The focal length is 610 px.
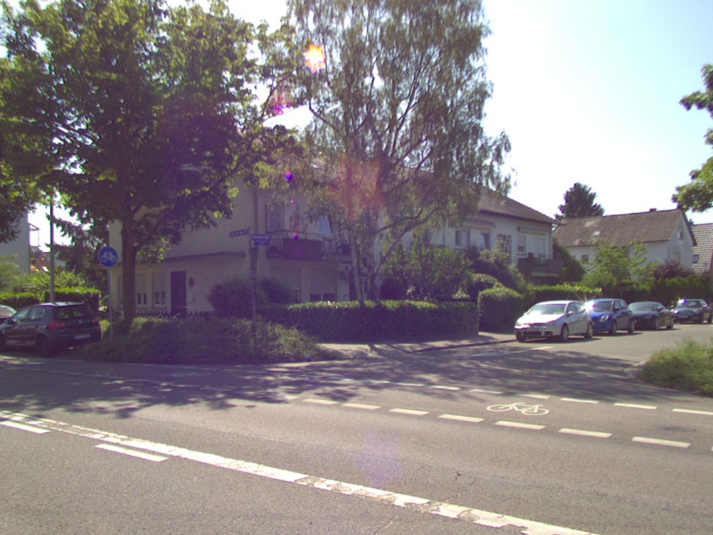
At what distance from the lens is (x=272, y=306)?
21.3 meters

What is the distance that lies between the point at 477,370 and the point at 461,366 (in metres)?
0.81

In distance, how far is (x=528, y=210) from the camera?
160ft

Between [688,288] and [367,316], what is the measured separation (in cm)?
3711

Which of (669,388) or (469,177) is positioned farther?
(469,177)

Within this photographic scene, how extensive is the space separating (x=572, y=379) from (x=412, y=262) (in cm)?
1420

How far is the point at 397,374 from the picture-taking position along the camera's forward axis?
39.9 feet

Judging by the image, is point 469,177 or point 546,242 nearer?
point 469,177

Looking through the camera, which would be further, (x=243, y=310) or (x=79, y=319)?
(x=243, y=310)

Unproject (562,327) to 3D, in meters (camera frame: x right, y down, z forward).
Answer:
(7.22, 2.09, 22.51)

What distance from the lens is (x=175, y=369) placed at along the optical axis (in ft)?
43.9

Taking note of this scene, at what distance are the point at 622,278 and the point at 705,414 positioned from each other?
36.0 metres

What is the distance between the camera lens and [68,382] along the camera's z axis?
1054cm

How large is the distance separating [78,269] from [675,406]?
152 feet

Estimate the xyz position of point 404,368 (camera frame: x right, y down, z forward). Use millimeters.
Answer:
(1063, 2191, 13801)

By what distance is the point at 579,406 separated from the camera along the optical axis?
8.59 meters

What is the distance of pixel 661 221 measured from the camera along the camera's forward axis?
66.7 meters

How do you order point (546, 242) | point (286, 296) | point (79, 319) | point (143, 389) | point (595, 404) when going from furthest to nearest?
1. point (546, 242)
2. point (286, 296)
3. point (79, 319)
4. point (143, 389)
5. point (595, 404)

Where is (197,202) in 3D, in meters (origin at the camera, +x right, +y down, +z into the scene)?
(-4.81, -1.93, 18.26)

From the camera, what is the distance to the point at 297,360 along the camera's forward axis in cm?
1582

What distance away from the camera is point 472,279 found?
2586 cm

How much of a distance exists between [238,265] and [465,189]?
984 cm

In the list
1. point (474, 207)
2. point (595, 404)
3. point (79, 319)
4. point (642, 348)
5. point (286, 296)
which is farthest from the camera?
point (286, 296)
